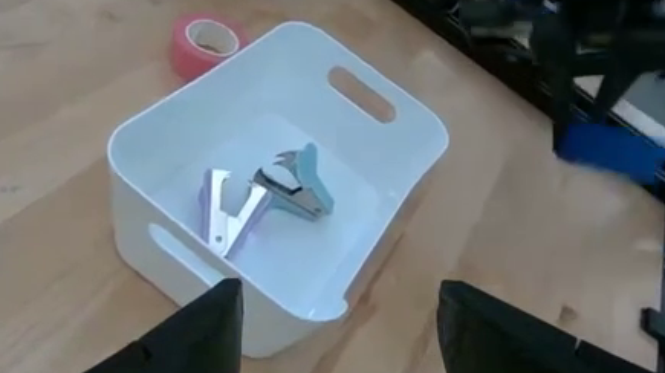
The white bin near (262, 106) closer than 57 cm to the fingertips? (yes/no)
Yes.
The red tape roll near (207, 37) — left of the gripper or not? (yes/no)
Yes.
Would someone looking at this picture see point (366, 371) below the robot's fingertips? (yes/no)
Yes.
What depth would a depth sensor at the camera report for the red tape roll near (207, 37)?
40.2 cm.
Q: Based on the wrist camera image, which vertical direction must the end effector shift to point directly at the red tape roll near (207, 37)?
Up.
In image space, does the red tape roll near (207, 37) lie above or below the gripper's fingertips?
Above.
